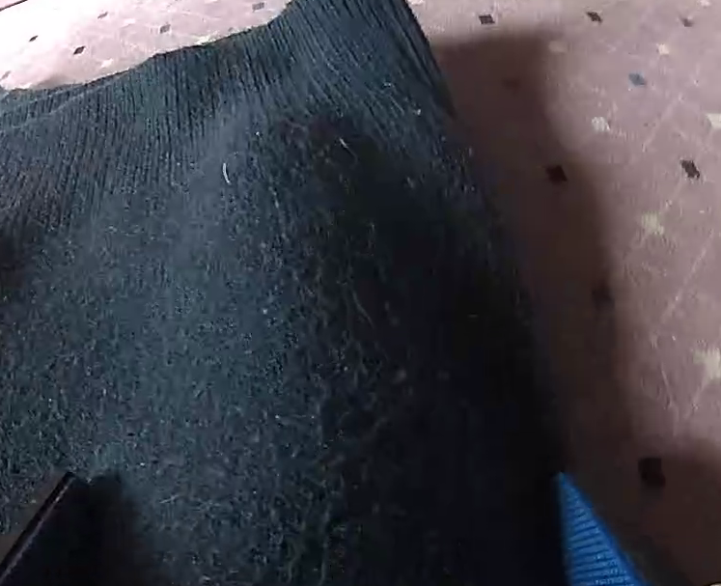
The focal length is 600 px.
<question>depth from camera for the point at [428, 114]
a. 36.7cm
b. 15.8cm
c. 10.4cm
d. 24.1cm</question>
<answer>b</answer>
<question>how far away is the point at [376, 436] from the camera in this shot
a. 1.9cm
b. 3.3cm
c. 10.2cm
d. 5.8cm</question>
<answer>c</answer>
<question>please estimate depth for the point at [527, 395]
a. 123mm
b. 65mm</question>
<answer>a</answer>
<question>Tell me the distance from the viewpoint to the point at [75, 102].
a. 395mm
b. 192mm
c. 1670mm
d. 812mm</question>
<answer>b</answer>
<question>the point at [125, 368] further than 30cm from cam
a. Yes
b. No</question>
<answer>b</answer>
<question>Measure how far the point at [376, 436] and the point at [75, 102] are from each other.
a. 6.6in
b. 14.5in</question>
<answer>a</answer>
